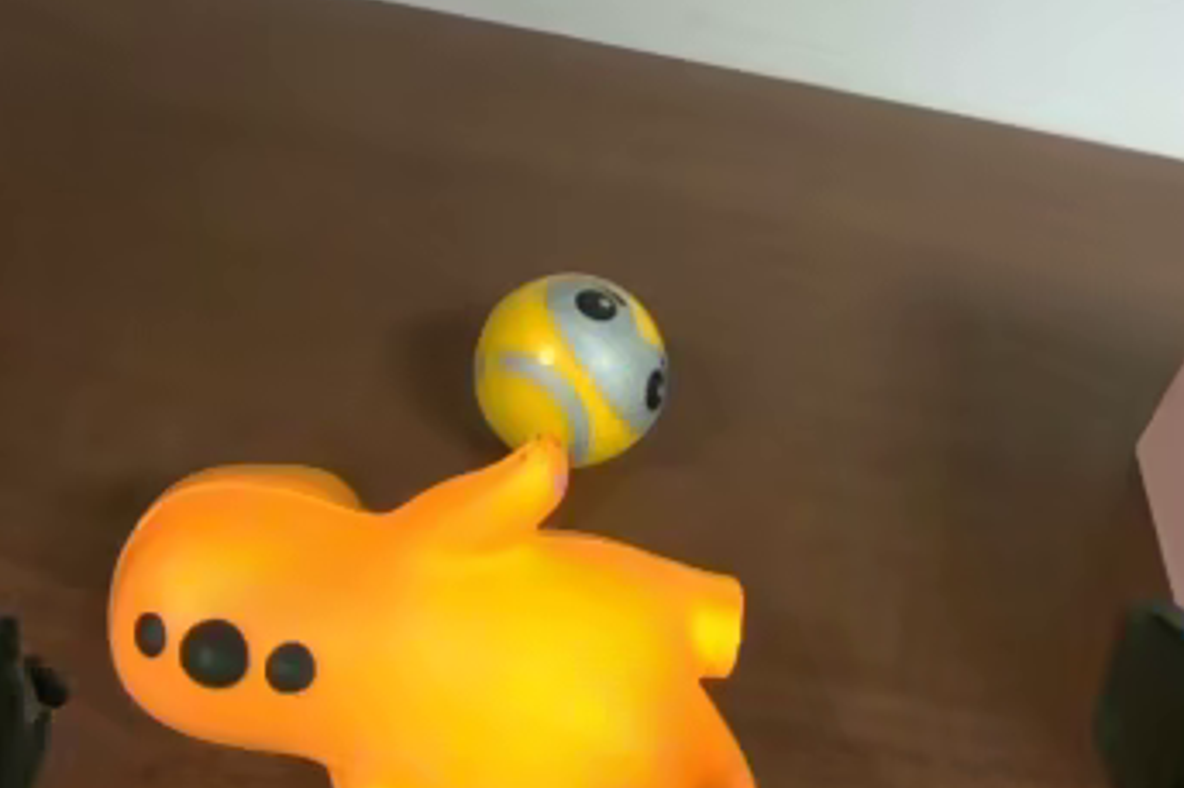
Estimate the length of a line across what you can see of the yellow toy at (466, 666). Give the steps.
True size ≈ 12.4 cm
Endpoints: (133, 694), (736, 644)
Size in pixels = √((736 − 133)² + (694 − 644)²) = 605 px
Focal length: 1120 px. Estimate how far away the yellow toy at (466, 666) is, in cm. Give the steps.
Distance = focal length × true size ÷ size in pixels = 1120 × 12.4 ÷ 605 = 23.0 cm
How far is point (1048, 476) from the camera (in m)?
0.375
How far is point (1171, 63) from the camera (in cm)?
57.2
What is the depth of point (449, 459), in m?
0.344
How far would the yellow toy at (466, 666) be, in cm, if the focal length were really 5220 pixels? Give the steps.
Distance = focal length × true size ÷ size in pixels = 5220 × 12.4 ÷ 605 = 107.0 cm
